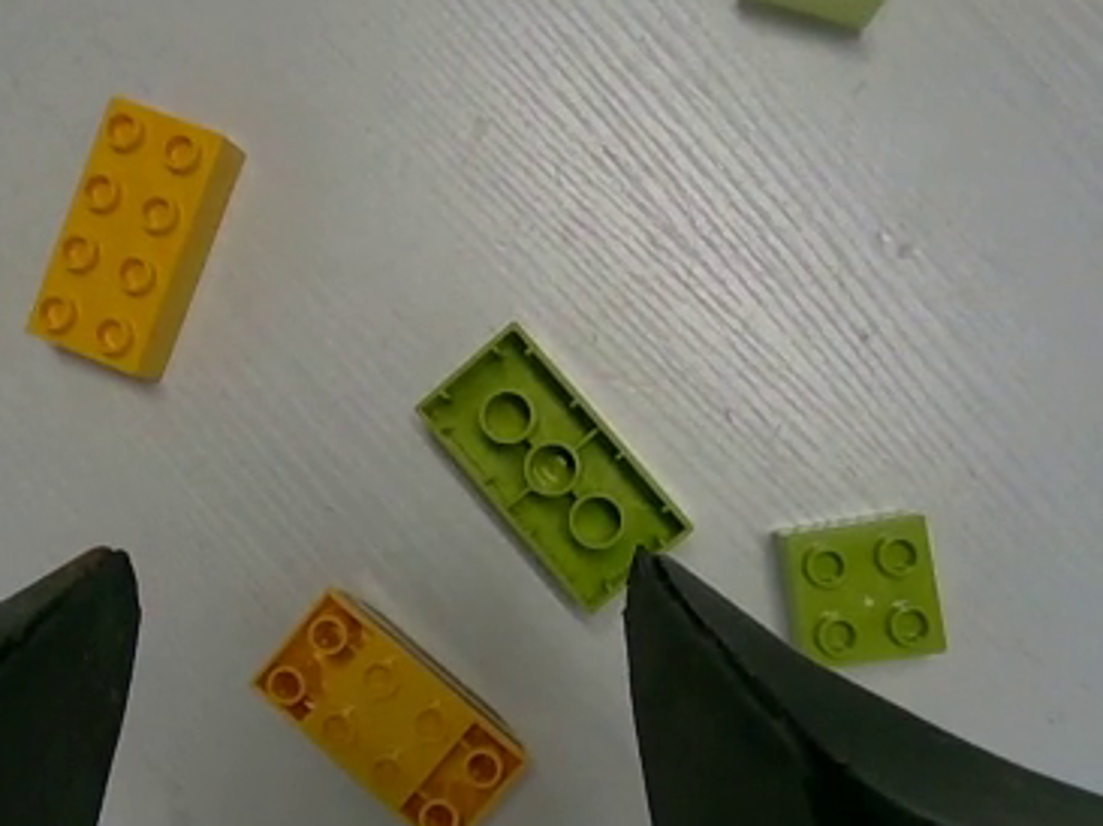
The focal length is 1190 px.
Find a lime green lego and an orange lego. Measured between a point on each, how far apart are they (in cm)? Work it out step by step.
Lime green lego: pixel (537, 453), depth ≈ 28.2 cm
Orange lego: pixel (158, 182), depth ≈ 29.1 cm
Gap across the image ≈ 11.4 cm
Depth gap = 29.1 − 28.2 = 0.9 cm
Distance = √(gap across the image² + depth gap²) = √(11.4² + 0.9²) = 11.4 cm
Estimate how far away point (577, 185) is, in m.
0.296
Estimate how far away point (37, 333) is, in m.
0.297
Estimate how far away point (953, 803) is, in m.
0.074
